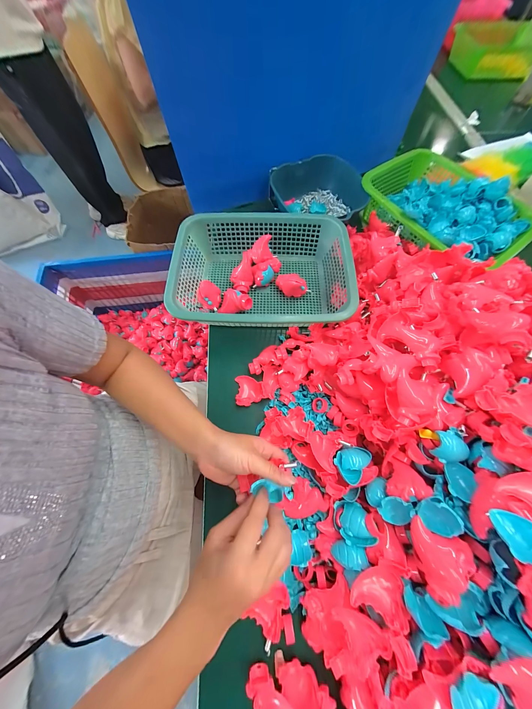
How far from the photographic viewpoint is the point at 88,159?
117.9 centimetres

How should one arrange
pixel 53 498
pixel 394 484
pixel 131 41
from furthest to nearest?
pixel 131 41, pixel 394 484, pixel 53 498

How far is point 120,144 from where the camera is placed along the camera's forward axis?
1.051m

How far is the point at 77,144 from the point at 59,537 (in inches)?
66.72

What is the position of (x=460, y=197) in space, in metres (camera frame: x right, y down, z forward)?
(0.470, -0.379, 0.543)

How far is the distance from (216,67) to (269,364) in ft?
1.223

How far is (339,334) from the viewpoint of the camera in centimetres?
40.2

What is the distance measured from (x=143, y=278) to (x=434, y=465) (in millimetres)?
1174

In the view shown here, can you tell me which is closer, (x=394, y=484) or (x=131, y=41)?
(x=394, y=484)

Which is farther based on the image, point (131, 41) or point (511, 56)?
point (511, 56)

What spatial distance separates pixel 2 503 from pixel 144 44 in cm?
57.0

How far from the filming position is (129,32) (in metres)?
0.617

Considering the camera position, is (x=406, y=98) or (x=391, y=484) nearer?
(x=391, y=484)

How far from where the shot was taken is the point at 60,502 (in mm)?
217

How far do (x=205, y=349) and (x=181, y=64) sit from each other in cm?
74.8

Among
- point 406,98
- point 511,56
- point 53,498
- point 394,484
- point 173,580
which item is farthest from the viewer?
point 511,56

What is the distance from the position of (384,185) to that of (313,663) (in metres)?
0.941

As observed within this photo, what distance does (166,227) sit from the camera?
3.864 ft

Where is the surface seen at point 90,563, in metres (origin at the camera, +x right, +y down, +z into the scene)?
(-0.206, 0.246, 0.265)

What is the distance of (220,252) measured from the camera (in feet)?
1.787

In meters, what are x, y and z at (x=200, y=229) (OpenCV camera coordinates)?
(-0.143, -0.274, 0.492)

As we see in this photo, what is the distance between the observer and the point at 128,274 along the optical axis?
0.979 metres

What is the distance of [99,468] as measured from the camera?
0.294 meters
